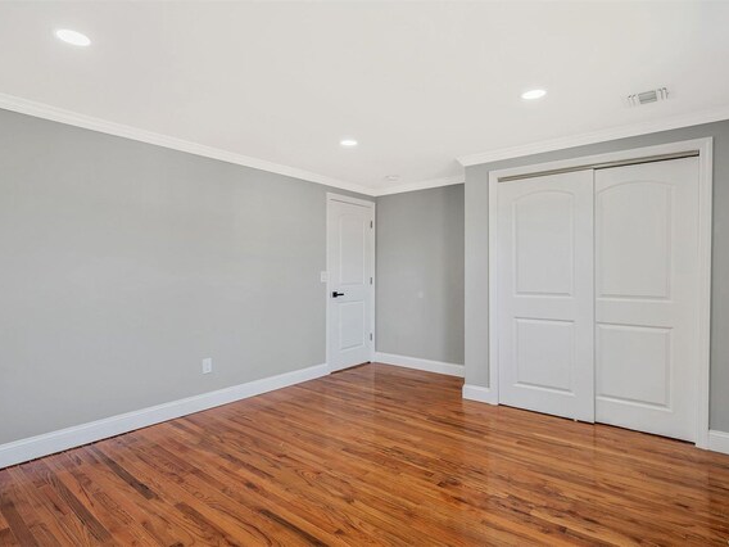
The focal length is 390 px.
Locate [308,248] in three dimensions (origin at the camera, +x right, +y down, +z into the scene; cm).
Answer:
(-67, -30, 469)

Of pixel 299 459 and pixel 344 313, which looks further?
pixel 344 313

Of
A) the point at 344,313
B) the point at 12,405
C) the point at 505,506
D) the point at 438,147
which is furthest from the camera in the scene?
the point at 344,313

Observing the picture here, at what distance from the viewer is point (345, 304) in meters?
5.19

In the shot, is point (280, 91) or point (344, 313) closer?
point (280, 91)

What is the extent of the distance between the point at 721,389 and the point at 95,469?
4.36m

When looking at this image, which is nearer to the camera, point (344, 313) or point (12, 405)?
point (12, 405)

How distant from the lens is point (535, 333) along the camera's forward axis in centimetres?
362

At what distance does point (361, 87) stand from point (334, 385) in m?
3.17

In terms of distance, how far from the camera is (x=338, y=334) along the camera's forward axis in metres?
5.08

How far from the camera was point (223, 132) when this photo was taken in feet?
10.7

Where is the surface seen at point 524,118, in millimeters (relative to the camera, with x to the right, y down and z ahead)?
(1204, -1165, 2947)

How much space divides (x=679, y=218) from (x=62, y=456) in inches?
191

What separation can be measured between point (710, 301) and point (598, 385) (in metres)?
1.04

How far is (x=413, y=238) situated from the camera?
17.3ft

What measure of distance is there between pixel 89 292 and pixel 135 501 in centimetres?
158

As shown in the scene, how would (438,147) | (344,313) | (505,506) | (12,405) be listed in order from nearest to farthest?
1. (505,506)
2. (12,405)
3. (438,147)
4. (344,313)

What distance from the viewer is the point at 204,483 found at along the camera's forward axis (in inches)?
94.9

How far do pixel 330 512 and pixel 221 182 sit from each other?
304 centimetres

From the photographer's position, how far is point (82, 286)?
9.60 feet

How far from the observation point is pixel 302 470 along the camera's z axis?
8.38 ft

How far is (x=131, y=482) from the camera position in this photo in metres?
2.43

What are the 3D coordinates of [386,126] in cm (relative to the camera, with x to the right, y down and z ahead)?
(18, -117, 311)
